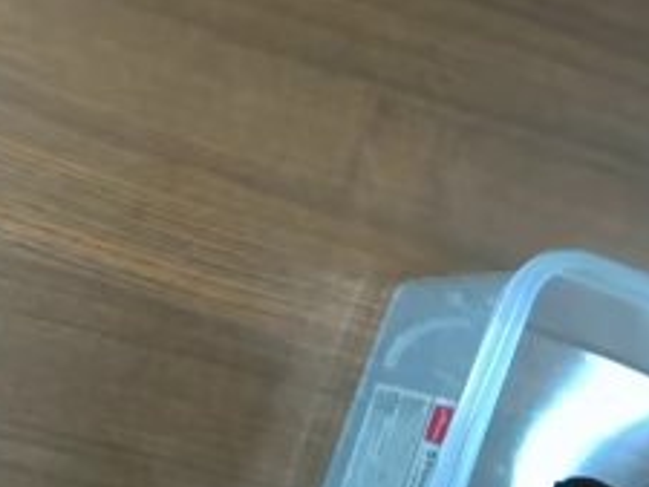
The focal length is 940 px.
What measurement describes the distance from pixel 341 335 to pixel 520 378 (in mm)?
75

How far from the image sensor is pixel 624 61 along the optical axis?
1.353 ft

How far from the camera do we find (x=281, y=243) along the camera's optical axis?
1.174 ft

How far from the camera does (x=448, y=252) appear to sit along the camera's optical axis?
1.255 ft

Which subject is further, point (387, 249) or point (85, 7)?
point (387, 249)

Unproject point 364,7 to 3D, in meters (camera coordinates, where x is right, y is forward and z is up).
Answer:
(0.014, 0.371, 0.092)

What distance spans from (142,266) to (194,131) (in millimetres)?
54

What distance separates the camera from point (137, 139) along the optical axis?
0.338 metres

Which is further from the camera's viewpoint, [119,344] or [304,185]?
[304,185]

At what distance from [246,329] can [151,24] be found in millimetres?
119

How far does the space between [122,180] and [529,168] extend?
16.2cm

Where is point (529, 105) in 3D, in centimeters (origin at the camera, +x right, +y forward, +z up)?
(7.8, 39.6, 5.5)

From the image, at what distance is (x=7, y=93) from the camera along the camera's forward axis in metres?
0.320

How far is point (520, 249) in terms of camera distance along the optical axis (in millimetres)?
394

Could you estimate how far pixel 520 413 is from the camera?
39.3 cm

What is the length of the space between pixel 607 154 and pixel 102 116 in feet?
0.671

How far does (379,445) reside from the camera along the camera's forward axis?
1.049ft

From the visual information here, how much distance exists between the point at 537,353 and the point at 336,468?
9.6 cm

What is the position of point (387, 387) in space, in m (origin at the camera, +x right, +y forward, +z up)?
(0.020, 0.336, -0.049)

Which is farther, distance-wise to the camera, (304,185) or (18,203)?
(304,185)

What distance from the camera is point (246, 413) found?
352mm
